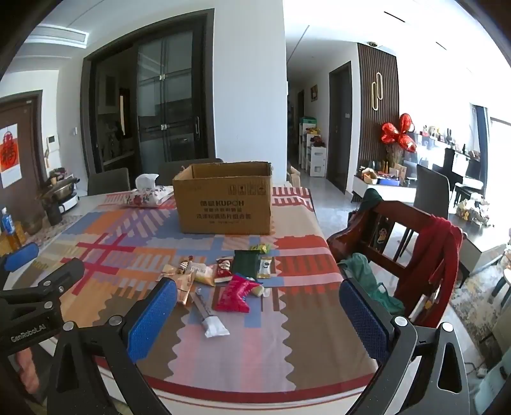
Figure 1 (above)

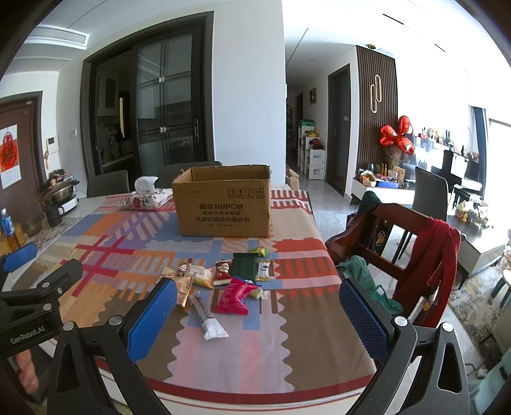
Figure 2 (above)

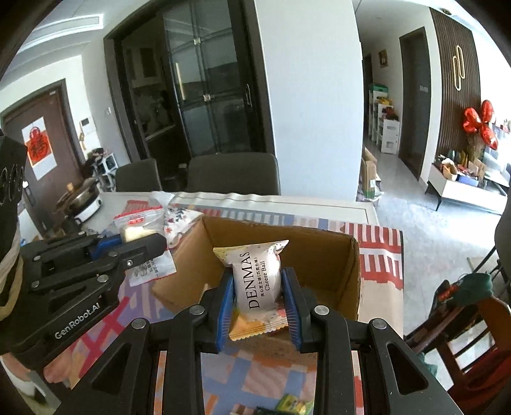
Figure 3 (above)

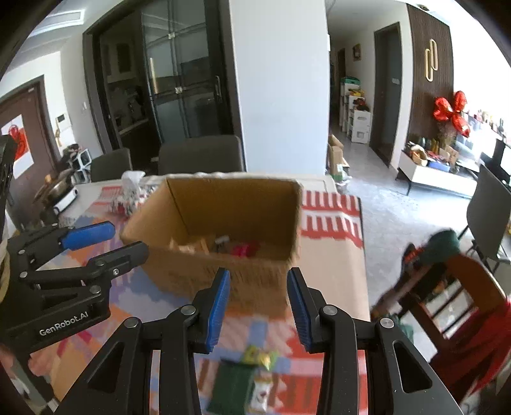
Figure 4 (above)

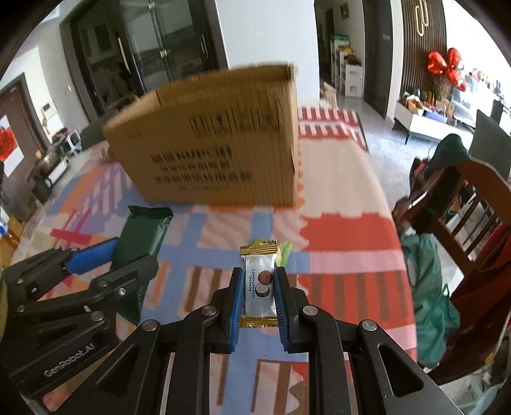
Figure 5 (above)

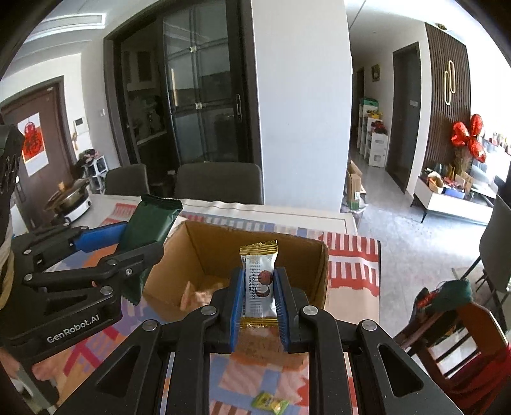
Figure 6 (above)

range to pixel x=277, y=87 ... 1015 millimetres
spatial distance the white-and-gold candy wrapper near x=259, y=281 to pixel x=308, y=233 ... 398 millimetres
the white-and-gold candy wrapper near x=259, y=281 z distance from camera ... 112 millimetres
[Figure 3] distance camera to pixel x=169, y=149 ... 2248 millimetres
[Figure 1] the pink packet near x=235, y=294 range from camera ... 277 millimetres
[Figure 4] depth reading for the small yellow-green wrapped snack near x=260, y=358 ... 214 millimetres
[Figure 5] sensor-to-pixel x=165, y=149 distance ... 188 millimetres
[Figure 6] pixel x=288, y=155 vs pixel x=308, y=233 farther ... pixel x=288, y=155
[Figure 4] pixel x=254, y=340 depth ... 245 millimetres
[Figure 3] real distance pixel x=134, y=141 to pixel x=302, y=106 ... 1710 millimetres
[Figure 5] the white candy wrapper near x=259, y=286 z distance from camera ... 111 millimetres
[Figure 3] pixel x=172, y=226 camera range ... 470 millimetres
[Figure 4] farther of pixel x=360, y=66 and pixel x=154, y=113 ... pixel x=360, y=66
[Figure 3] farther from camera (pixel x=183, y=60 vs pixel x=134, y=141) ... pixel x=134, y=141
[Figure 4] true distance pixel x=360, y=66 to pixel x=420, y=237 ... 3323 millimetres
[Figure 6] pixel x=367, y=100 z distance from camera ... 2800 millimetres
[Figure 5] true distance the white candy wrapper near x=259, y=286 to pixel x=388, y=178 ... 1576 millimetres
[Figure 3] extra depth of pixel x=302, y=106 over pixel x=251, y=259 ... 938 millimetres
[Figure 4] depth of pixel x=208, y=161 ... 686 millimetres
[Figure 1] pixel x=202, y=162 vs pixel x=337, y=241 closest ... pixel x=337, y=241
